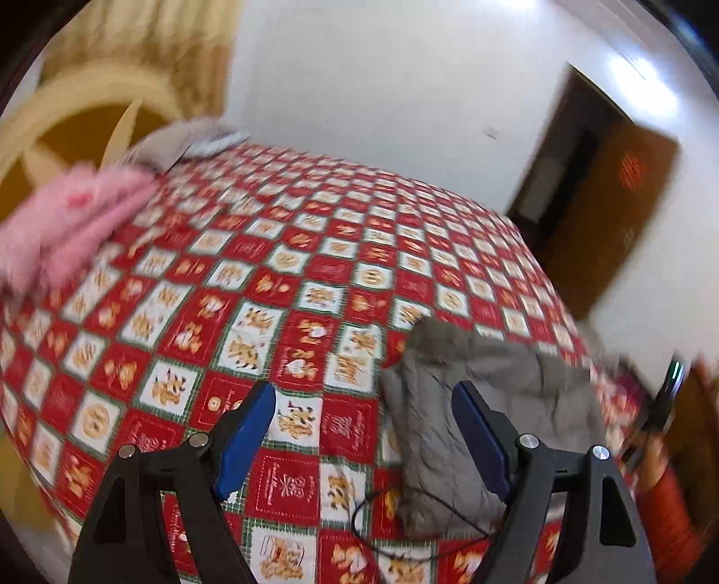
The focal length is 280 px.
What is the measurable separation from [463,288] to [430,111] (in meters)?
1.690

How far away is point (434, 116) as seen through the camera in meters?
1.612

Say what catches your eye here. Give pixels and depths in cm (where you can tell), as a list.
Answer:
- pink blanket (66,216)
- thin black cord (353,528)
- grey pillow (179,143): 79.0 cm
- grey quilted jacket (525,395): 44.0 cm

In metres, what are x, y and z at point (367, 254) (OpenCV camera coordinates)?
(0.013, -0.132, 0.662)

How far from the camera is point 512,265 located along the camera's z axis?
2.818 ft

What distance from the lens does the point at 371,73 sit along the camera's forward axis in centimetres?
140.3

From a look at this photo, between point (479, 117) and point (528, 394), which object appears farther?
point (479, 117)

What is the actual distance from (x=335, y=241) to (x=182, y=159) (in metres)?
0.926

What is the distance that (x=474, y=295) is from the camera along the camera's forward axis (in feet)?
2.162

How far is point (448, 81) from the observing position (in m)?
1.404

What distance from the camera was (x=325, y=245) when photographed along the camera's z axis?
2.132ft

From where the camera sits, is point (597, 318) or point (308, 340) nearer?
point (308, 340)

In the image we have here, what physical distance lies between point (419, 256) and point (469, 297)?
0.177 m

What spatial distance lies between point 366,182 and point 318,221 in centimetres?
46.2

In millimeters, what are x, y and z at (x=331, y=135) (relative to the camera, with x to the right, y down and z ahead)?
(-232, -1295, 1744)

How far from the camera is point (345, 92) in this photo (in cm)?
151.1

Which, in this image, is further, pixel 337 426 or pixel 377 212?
pixel 377 212

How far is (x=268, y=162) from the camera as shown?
40.71 inches
